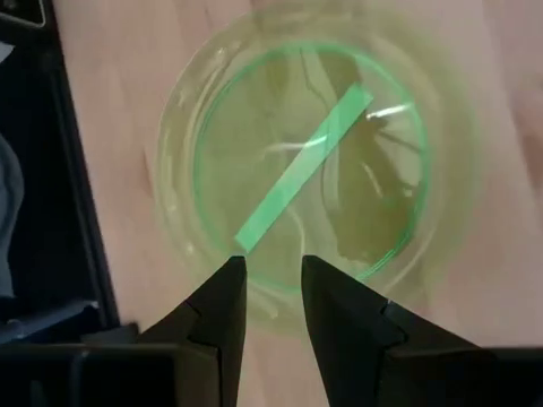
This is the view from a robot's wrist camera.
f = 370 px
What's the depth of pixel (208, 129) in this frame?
200 mm or so.
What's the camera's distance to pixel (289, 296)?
Roughly 187 mm from the viewpoint.
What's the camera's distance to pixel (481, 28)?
The camera is 146 mm from pixel (481, 28).
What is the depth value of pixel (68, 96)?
Somewhere near 245 mm.
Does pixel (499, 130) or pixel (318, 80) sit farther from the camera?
I'd go with pixel (318, 80).
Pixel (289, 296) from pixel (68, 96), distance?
Looks like 202 mm.
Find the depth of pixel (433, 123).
155 mm.
